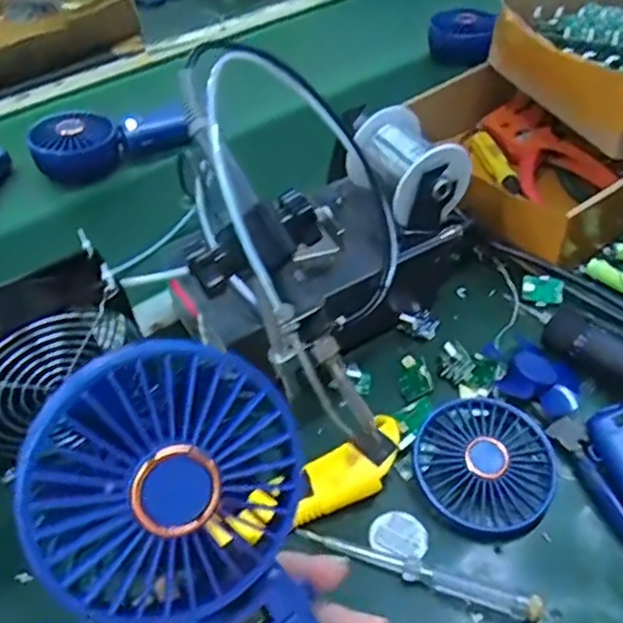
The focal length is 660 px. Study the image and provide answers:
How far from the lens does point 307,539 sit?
0.385 m

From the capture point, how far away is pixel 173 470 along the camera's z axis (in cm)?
20.3

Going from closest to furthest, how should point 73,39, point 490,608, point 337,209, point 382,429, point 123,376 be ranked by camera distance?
point 123,376
point 490,608
point 382,429
point 337,209
point 73,39

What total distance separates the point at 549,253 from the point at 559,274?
18mm

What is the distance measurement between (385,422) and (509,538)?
100mm

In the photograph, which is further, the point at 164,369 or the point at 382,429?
the point at 382,429

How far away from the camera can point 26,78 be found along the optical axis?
0.821 m

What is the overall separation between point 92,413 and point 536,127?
570mm

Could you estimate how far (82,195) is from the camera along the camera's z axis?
67.9 centimetres

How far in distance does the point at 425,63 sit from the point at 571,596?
2.182 feet

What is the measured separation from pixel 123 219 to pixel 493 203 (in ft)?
1.260

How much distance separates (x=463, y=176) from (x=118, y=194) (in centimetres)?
38.7

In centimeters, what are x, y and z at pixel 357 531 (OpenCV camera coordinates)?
(2.8, 13.3, 39.8)

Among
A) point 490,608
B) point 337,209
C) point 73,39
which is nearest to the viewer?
point 490,608

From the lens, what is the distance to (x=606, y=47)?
1.818 ft

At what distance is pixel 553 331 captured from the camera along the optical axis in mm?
483

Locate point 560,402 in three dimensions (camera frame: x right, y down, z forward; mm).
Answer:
(166, 61, 441)

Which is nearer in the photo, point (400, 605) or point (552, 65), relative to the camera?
point (400, 605)

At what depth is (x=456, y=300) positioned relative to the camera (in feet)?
1.726

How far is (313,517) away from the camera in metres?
0.395

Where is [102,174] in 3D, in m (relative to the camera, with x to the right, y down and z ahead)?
(-0.218, -0.143, 0.689)

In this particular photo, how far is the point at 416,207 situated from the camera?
44.7cm

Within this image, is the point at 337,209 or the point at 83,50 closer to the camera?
the point at 337,209
